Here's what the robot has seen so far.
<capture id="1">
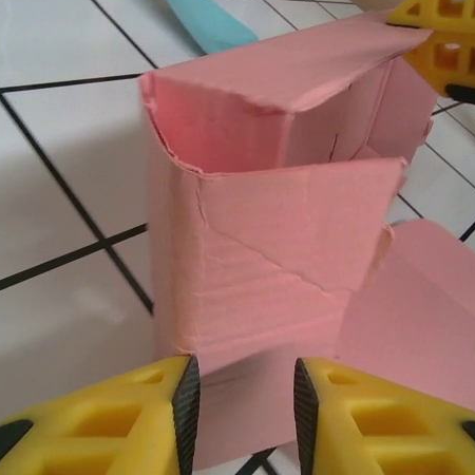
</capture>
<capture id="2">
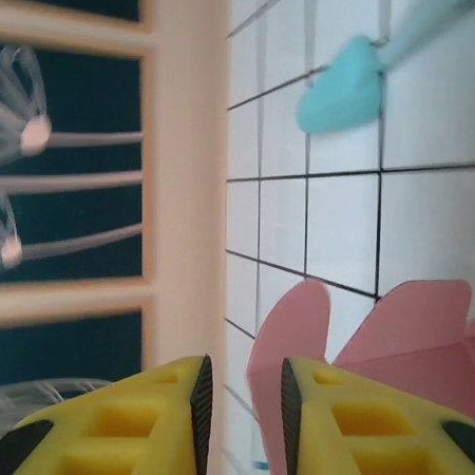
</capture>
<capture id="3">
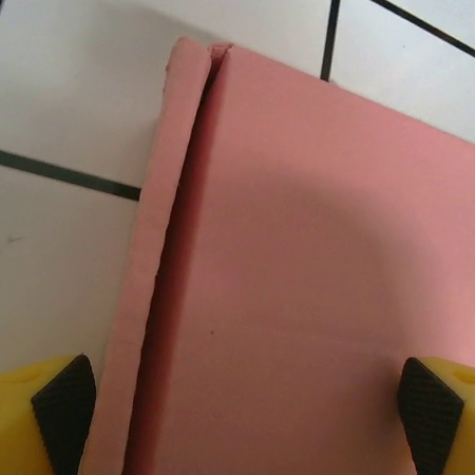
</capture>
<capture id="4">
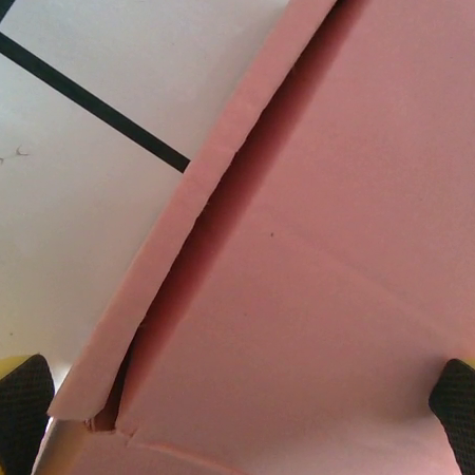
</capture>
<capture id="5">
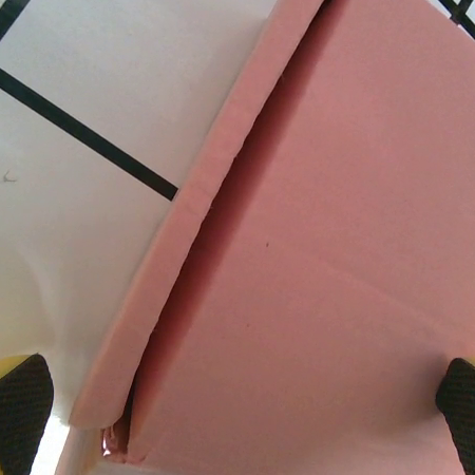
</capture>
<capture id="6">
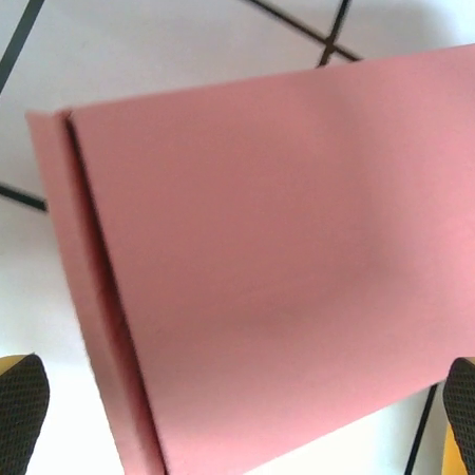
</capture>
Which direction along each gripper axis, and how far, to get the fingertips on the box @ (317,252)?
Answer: 2.0 centimetres to the right / 1.3 centimetres up / 3.3 centimetres forward.
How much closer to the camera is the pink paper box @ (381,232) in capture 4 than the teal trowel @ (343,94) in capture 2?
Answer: 24.5 centimetres.
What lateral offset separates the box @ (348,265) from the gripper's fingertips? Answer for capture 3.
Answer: 2.4 centimetres to the right.
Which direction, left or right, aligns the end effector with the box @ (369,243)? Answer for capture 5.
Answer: Right.
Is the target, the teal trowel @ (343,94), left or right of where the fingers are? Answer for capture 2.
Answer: Right.
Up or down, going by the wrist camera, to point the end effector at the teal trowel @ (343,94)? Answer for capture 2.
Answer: Up.
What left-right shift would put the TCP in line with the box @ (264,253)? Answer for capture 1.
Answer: 0.3 centimetres to the right.
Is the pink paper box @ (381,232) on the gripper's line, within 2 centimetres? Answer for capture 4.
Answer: Nope.
